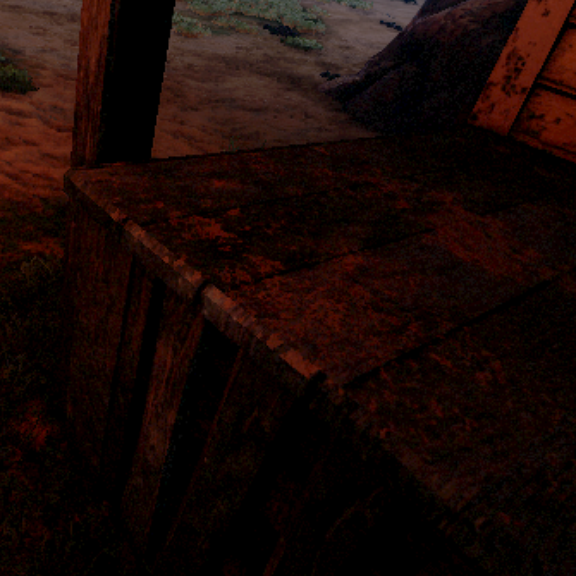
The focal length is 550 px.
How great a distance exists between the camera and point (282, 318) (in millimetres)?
899

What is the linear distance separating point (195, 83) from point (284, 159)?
4.95 meters

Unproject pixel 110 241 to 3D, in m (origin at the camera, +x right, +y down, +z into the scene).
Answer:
(-0.42, -0.11, 1.26)

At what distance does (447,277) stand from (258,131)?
4297 millimetres

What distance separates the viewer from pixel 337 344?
0.88 m

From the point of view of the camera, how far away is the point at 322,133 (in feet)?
18.7

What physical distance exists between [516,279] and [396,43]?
654 centimetres

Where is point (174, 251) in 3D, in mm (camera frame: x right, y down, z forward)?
(-212, -66, 993)

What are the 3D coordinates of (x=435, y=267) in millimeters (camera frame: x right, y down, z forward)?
(293, -40, 1222)

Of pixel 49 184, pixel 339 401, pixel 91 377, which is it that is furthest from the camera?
pixel 49 184

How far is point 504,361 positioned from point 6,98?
445cm

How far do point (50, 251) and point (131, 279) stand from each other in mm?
1615

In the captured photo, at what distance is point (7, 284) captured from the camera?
7.50 feet

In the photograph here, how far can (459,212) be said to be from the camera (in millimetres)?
1562

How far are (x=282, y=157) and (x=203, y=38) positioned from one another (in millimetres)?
7648

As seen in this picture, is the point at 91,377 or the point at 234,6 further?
the point at 234,6

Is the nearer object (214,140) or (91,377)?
(91,377)

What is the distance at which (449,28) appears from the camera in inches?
229

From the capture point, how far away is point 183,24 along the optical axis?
8426mm

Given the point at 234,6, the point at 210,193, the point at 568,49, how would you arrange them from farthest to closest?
the point at 234,6, the point at 568,49, the point at 210,193

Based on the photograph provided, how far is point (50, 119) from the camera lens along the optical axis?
4.07 m

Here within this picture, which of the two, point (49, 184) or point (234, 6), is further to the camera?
point (234, 6)

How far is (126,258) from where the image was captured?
123cm
